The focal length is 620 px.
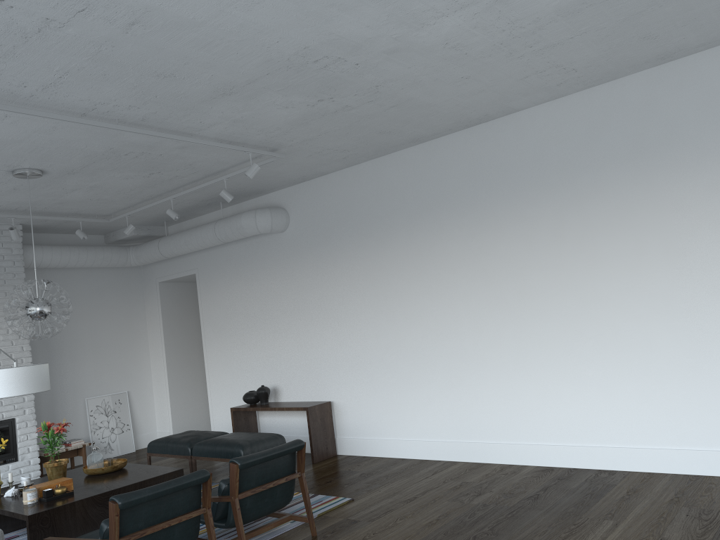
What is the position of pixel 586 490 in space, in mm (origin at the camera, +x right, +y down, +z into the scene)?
(1739, 1691, 4783)

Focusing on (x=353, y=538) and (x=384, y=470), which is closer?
(x=353, y=538)

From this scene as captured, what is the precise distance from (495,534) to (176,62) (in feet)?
12.0

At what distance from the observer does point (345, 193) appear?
707 centimetres

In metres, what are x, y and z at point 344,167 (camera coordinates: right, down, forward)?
(-0.17, -1.15, 7.03)

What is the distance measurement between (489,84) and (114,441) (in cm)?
719

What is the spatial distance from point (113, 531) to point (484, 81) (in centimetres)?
398

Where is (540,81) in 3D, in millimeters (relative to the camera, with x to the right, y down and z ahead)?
(1451, -1513, 5017)

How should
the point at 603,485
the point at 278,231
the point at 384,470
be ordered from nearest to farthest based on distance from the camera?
the point at 603,485, the point at 384,470, the point at 278,231

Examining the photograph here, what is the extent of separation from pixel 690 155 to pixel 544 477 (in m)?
2.86

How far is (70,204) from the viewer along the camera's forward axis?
720 centimetres

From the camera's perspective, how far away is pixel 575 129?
5.40 m

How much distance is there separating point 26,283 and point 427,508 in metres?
3.94

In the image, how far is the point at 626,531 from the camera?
12.7 ft

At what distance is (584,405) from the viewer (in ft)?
17.7

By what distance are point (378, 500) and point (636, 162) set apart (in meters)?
3.50

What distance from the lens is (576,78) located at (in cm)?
504

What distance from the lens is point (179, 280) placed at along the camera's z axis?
9470mm

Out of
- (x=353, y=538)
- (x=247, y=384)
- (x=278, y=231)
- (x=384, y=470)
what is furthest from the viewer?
(x=247, y=384)

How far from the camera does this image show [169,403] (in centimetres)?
932

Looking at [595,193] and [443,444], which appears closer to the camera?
[595,193]

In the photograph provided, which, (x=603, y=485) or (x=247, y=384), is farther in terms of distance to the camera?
(x=247, y=384)

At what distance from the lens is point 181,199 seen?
7.60 m
